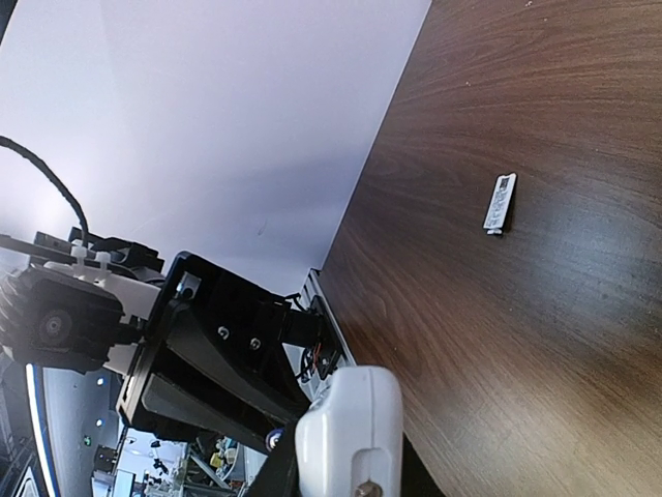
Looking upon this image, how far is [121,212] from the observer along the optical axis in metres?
0.665

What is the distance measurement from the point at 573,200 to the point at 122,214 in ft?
2.571

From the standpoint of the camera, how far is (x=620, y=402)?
14.4 cm

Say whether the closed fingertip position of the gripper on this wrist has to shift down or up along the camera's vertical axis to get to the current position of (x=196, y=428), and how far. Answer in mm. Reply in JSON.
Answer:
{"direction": "down", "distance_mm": 45}

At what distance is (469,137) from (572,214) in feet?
0.630

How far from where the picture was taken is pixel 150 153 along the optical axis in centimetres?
64.3

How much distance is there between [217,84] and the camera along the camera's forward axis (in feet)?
2.081

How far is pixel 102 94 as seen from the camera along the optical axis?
0.581 metres

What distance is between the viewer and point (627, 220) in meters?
0.175

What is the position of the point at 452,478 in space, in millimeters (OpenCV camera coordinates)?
(98, 195, 239)

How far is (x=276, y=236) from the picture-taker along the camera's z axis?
29.73 inches

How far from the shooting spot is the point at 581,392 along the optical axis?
0.172 meters

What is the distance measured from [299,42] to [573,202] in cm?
62.6

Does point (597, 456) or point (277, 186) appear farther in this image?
point (277, 186)

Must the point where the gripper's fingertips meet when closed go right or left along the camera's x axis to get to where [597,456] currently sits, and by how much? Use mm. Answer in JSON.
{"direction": "right", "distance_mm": 154}

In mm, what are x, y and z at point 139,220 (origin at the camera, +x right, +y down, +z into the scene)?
(-427, -57, 679)

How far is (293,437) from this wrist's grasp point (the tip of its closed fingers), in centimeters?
1.5

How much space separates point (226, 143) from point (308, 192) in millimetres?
202

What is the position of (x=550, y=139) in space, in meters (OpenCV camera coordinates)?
(0.188, -0.094, 0.258)

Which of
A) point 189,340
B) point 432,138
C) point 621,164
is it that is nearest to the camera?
point 189,340

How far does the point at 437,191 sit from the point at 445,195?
2.2 cm

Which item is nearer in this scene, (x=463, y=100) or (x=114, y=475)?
(x=463, y=100)

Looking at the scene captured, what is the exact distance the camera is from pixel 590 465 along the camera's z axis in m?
0.144

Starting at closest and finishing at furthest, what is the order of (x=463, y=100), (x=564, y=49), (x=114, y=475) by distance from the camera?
(x=564, y=49), (x=463, y=100), (x=114, y=475)

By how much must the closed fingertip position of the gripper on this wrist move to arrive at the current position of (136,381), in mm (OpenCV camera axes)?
(-99, 11, 51)

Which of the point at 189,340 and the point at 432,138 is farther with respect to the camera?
the point at 432,138

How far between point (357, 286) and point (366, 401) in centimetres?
49.2
